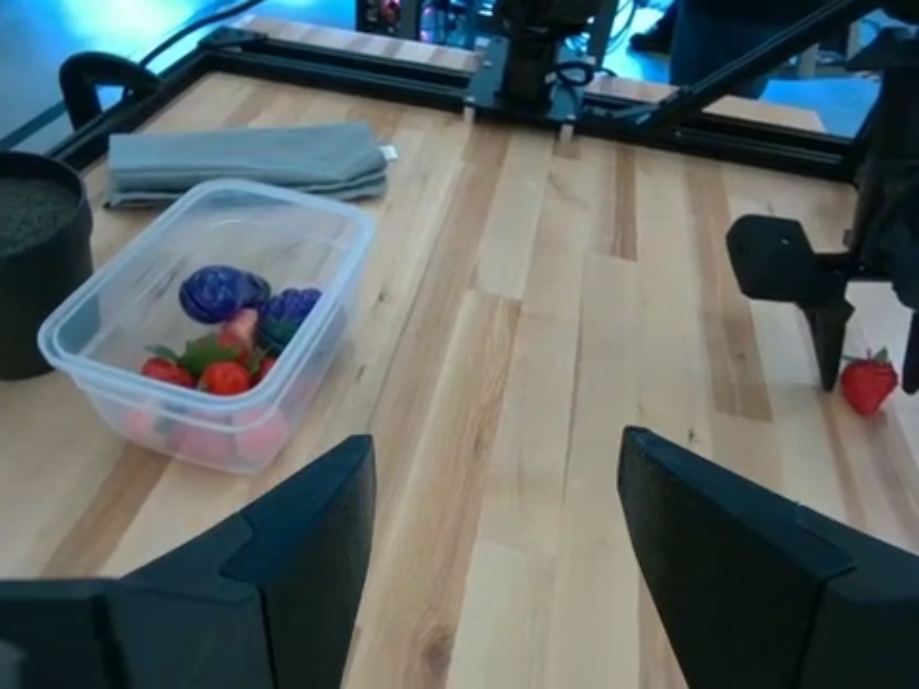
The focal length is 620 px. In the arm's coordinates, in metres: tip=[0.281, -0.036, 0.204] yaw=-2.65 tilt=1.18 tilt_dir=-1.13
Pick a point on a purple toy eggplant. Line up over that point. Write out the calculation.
Purple toy eggplant: at (221, 289)
Going straight down, the gripper lands: below the picture
Error right in the picture ~ -0.125 m
Error up in the picture ~ 0.237 m
Picture right, in the arm's axes = (cos(yaw), sin(yaw)) = (cos(-2.65), sin(-2.65)) = (-0.882, -0.472)
Picture up, in the arm's axes = (-sin(yaw), cos(yaw)) = (0.472, -0.882)
Move = error right * picture right + error up * picture up = -0.125 * (-0.882, -0.472) + 0.237 * (0.472, -0.882) = (0.222, -0.150) m
New position = tip + move = (0.281, -0.036) + (0.222, -0.150) = (0.503, -0.186) m
Length of the move = sqrt(0.222**2 + (-0.150)**2) = 0.268 m
Lined up already (within 0.02 m)? 0.268 >= 0.02, so no
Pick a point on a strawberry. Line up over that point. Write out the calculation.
Strawberry: at (866, 379)
Going straight down, the gripper lands: below the picture
Error right in the picture ~ 0.300 m
Error up in the picture ~ 0.223 m
Picture right, in the arm's axes = (cos(yaw), sin(yaw)) = (cos(-2.65), sin(-2.65)) = (-0.882, -0.472)
Picture up, in the arm's axes = (-sin(yaw), cos(yaw)) = (0.472, -0.882)
Move = error right * picture right + error up * picture up = 0.300 * (-0.882, -0.472) + 0.223 * (0.472, -0.882) = (-0.159, -0.338) m
New position = tip + move = (0.281, -0.036) + (-0.159, -0.338) = (0.122, -0.374) m
Length of the move = sqrt((-0.159)**2 + (-0.338)**2) = 0.374 m
Lined up already (within 0.02 m)? 0.374 >= 0.02, so no
